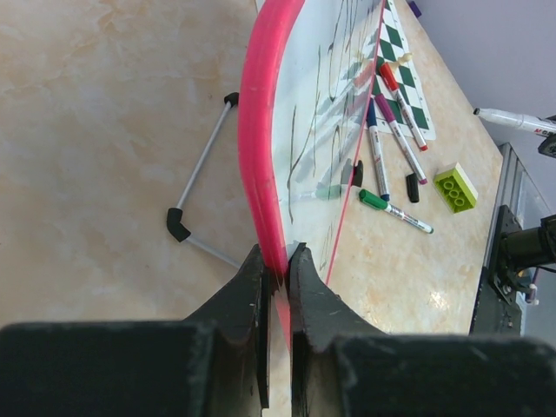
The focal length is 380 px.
range to the green cap located at (370, 199) from gripper tips ... 0.305m
the white marker located at (524, 122) L/R of the fingertips ... right
the white marker located at (524, 122) along-axis offset from the jaw tips ... 0.117m
